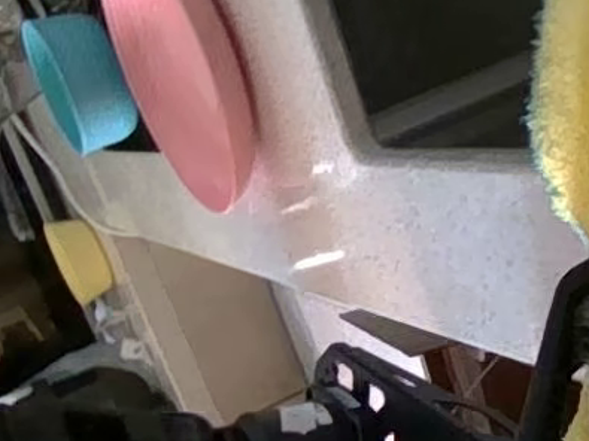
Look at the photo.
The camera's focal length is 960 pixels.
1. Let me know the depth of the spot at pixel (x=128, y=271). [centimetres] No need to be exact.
Approx. 151 centimetres
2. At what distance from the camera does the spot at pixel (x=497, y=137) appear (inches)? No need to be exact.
Approx. 20 inches
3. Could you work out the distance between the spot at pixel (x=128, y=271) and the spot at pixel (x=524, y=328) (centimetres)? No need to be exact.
Approx. 111 centimetres
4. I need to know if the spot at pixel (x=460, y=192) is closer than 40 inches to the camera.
Yep
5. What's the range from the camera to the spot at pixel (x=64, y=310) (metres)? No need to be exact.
Approx. 1.69 metres
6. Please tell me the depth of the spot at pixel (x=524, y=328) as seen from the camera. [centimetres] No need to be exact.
Approx. 45 centimetres
